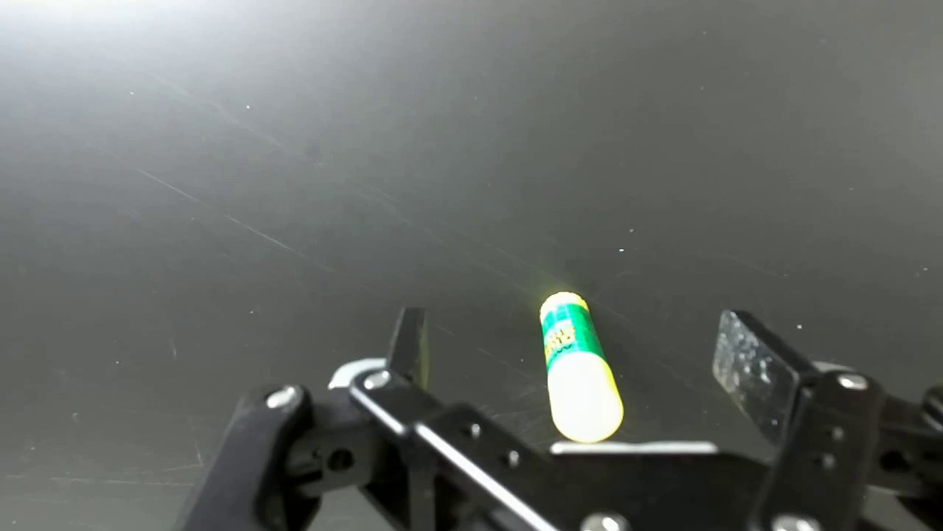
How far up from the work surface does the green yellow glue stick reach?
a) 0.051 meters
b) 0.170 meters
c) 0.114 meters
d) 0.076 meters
c)
